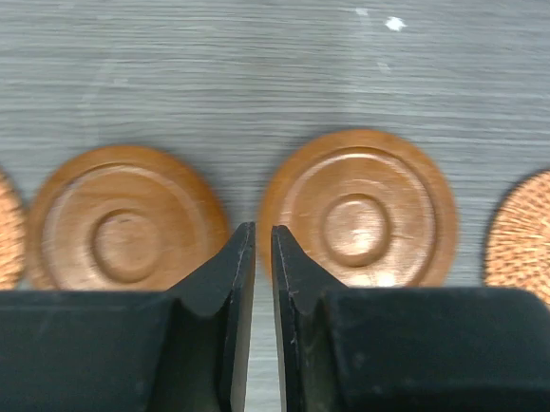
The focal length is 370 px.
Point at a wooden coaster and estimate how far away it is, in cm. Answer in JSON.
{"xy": [125, 217], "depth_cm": 19.7}
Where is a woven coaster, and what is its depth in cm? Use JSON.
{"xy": [531, 251], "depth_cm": 20.8}
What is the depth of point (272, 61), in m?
0.20
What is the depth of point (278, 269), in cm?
9.8
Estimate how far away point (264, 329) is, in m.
0.21
